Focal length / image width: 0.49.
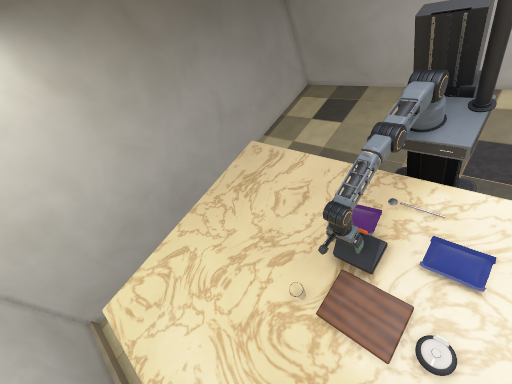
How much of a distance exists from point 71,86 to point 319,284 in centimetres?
195.1

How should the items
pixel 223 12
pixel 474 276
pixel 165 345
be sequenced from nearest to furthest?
pixel 474 276
pixel 165 345
pixel 223 12

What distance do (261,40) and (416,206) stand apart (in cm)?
242.0

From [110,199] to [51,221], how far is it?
0.41 metres

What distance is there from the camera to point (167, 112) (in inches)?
88.06

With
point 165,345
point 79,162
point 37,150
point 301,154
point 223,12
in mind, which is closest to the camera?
point 165,345

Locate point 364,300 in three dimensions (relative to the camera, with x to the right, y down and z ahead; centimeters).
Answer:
(38.1, 38.1, 91.1)

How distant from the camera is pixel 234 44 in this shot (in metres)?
2.51

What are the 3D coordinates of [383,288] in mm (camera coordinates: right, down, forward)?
(454, 344, 925)

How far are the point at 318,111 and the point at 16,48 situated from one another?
2.60 meters

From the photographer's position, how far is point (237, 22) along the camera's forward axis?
2.46 m

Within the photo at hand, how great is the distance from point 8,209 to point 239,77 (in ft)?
7.10

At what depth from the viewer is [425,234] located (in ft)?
3.22

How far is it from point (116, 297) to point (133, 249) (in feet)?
3.45

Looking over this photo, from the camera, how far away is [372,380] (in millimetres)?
784

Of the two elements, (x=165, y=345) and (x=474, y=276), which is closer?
(x=474, y=276)

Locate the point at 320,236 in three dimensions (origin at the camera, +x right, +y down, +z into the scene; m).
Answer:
(0.285, 0.197, 1.148)

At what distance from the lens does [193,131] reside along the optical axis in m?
2.47

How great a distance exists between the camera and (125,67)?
1.92m

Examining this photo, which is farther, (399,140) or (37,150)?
(37,150)

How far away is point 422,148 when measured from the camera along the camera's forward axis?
109.3 centimetres

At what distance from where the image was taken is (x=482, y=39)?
3.119 feet

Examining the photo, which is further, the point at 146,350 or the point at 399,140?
the point at 146,350
